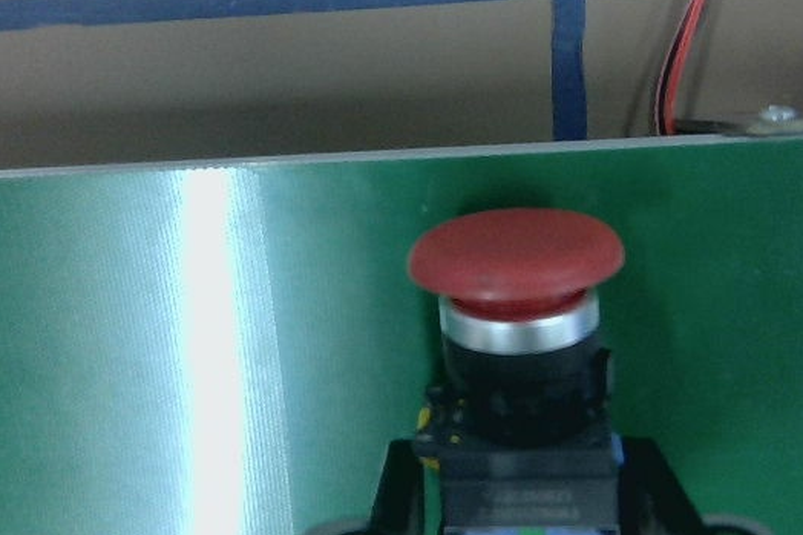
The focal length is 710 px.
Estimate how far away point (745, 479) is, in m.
0.16
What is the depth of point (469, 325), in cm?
13.2
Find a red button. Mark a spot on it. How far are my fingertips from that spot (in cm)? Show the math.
Where the fingertips would meet: pixel (519, 480), depth ≈ 16.0 cm
Red button: pixel (506, 262), depth ≈ 12.7 cm
Ahead = object depth - fingertip depth = 12.7 - 16.0 = -3.3 cm
Right of the fingertips ≈ -0.5 cm
Down from the fingertips ≈ -5.1 cm
Total distance = √(ahead² + right² + down²) = √((-3.3)² + (-0.5)² + (-5.1)²) = 6.1 cm
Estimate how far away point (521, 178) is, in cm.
14.8
